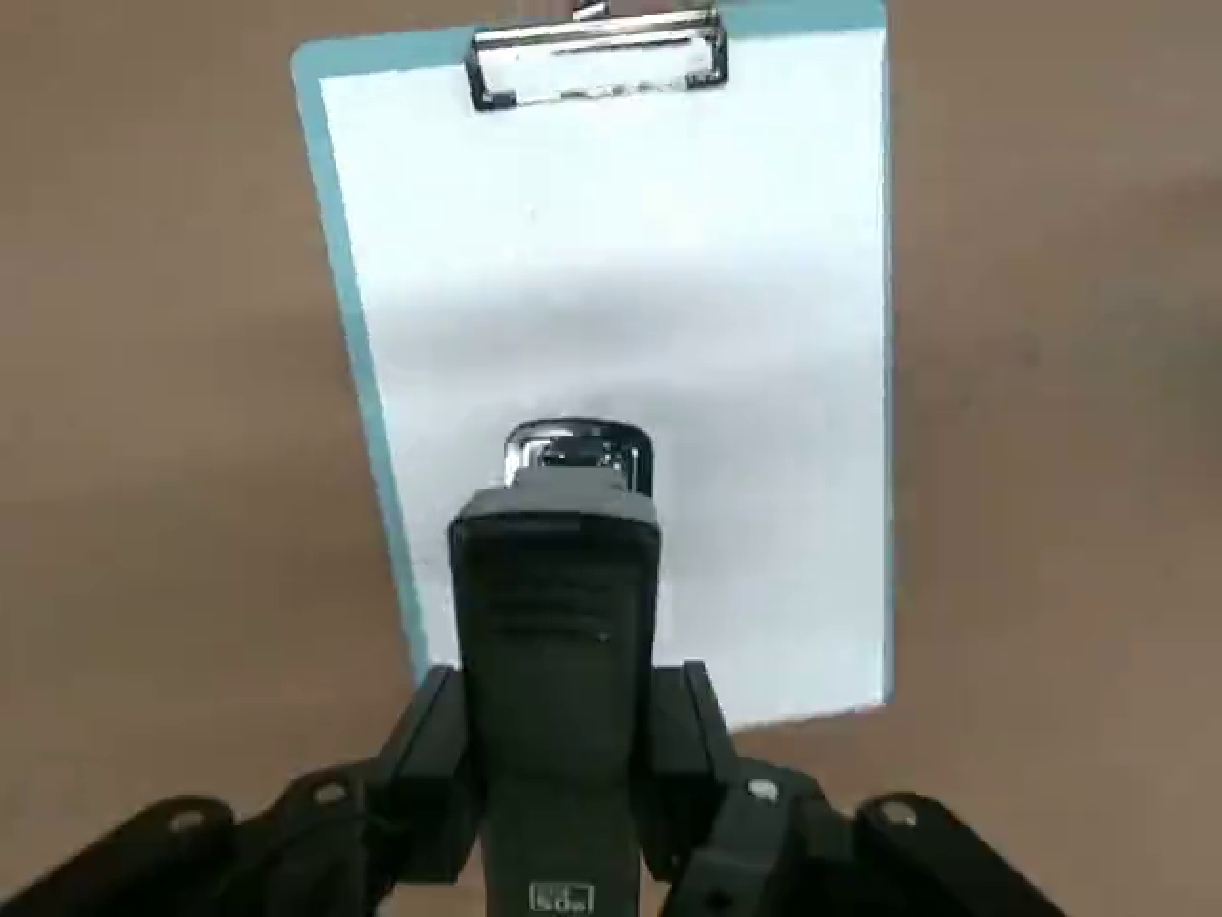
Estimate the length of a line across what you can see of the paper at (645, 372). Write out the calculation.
True size ≈ 22.1 cm
Endpoints: (358, 400), (891, 349)
Size in the image = √((891 - 358)² + (400 - 349)²) = 535 px
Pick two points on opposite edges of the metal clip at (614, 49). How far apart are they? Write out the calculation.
True size ≈ 9.6 cm
Endpoints: (465, 65), (726, 38)
Size in the image = √((726 - 465)² + (65 - 38)²) = 262 px
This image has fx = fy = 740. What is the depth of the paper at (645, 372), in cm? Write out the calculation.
Distance = focal length · true size / size in the image = 740 · 22.1 / 535 = 30.6 cm
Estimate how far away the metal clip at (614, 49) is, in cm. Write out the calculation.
Distance = focal length · true size / size in the image = 740 · 9.6 / 262 = 27.1 cm
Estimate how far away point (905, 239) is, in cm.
30.2
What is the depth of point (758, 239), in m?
0.294
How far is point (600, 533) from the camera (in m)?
0.107
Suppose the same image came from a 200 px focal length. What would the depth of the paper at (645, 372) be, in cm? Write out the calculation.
Distance = focal length · true size / size in the image = 200 · 22.1 / 535 = 8.3 cm
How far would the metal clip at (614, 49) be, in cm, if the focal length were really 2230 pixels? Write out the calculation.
Distance = focal length · true size / size in the image = 2230 · 9.6 / 262 = 81.7 cm
